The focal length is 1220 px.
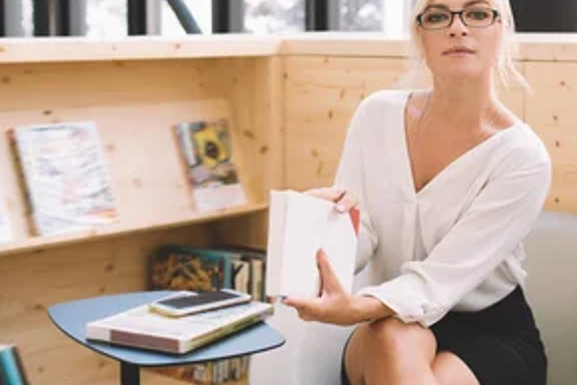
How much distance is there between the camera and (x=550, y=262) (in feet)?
9.91

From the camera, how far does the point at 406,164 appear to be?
109 inches

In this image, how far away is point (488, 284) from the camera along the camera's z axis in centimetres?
267

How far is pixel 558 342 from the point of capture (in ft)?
9.74

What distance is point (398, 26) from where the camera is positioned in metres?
5.94

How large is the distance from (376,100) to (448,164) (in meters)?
0.28

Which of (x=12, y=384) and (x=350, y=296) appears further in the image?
(x=12, y=384)

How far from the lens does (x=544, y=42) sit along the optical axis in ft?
10.8

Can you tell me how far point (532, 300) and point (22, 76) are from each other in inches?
65.9

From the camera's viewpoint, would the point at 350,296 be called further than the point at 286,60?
No

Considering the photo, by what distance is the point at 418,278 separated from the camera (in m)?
2.55

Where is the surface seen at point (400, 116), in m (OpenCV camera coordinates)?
(0.26, -0.18, 2.84)

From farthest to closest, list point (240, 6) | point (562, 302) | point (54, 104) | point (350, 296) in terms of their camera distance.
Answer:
point (240, 6)
point (54, 104)
point (562, 302)
point (350, 296)

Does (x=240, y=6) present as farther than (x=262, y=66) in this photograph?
Yes

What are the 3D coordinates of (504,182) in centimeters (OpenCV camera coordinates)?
(47, -2, 263)

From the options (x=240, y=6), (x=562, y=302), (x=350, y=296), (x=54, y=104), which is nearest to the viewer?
(x=350, y=296)

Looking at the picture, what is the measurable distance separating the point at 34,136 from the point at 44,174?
0.40ft

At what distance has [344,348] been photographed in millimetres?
2878

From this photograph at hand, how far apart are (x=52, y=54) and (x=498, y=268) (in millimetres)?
1436

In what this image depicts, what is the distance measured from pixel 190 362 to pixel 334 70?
1.65 metres

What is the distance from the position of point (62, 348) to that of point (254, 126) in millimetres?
971

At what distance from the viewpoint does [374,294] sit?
2473mm

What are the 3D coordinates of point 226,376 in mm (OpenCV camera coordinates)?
(-202, 602, 4042)
